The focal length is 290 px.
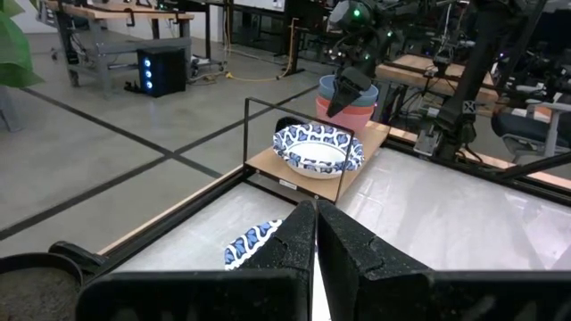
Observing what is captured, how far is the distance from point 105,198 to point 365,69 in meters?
1.697

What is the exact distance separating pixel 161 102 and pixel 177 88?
0.366m

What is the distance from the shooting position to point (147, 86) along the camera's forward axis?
3.085m

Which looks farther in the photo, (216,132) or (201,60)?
(201,60)

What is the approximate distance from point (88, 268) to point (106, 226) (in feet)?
4.351

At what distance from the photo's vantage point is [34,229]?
4.684 ft

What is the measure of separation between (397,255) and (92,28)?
3.463 meters

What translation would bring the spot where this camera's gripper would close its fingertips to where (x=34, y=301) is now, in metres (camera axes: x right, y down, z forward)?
(-0.299, 0.139, 0.216)

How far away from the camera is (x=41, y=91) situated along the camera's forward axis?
292.2cm

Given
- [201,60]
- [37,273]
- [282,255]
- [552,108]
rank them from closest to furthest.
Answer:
1. [282,255]
2. [37,273]
3. [552,108]
4. [201,60]

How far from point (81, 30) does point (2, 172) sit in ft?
6.023

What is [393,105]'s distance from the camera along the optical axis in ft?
8.359

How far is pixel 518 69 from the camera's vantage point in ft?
7.938

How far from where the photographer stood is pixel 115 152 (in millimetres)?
2107

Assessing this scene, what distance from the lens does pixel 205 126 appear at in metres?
2.647

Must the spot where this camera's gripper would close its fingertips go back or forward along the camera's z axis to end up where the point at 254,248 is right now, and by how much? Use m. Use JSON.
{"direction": "forward", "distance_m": 0.309}

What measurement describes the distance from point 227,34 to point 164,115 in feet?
9.703

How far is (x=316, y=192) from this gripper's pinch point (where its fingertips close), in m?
0.423

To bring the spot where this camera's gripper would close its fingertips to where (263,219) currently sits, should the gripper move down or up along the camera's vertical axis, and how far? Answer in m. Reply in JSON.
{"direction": "down", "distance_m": 0.081}

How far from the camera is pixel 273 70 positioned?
4661 millimetres

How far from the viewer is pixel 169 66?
3.114 meters

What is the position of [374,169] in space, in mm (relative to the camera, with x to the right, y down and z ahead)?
(214, 17, 720)

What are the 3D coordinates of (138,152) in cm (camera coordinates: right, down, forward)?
(-110.8, -7.6, 212.9)

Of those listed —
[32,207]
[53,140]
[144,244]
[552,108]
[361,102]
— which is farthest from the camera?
[53,140]

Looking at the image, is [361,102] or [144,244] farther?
[361,102]

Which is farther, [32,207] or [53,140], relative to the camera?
[53,140]

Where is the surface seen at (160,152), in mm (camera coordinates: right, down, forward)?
(-968, -84, 2174)
